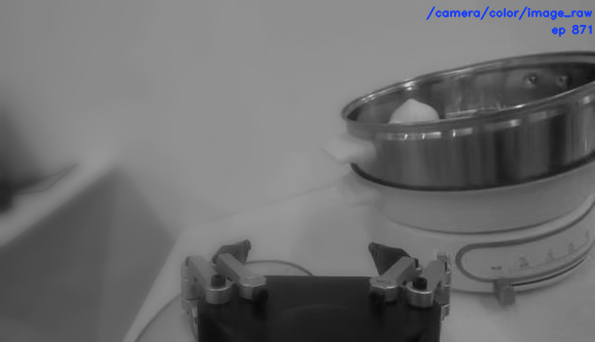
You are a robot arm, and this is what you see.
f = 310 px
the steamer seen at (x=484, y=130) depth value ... 277 millimetres
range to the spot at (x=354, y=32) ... 620 millimetres
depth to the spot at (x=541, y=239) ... 315 millimetres
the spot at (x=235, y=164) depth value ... 709 millimetres
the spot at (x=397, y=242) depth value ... 398 millimetres
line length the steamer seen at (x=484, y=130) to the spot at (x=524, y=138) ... 34 millimetres
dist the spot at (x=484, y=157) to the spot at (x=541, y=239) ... 118 millimetres
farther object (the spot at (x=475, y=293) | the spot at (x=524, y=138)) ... The spot at (x=475, y=293)
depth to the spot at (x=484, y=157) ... 286 millimetres
